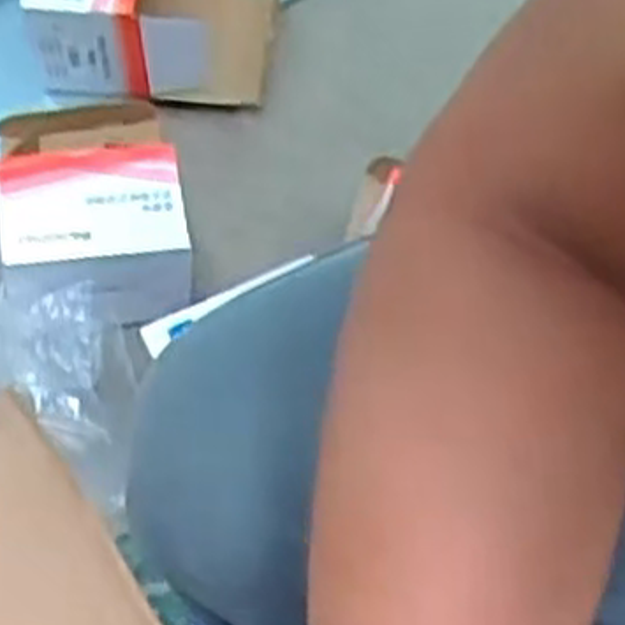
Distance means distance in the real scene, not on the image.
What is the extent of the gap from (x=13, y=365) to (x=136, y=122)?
212 mm

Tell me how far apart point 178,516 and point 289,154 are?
0.460 metres

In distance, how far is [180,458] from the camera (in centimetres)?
44.9

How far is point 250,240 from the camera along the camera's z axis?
86.6 cm

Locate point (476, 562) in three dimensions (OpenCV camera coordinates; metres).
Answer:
(0.042, 0.064, 0.331)

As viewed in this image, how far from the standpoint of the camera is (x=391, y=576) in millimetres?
332

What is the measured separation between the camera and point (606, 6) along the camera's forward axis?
32.3 cm

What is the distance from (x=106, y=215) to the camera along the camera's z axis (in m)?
0.765

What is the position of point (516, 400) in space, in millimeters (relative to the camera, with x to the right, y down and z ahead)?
(53, 23, 339)

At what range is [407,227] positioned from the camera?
36.4cm

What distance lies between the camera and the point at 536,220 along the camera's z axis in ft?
1.130

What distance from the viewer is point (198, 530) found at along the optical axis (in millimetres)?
443

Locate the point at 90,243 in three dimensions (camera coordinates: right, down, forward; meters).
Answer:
(-0.128, -0.039, 0.755)

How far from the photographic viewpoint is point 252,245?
86.8cm

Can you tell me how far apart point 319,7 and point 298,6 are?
0.068 ft

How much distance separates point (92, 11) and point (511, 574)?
60.6cm
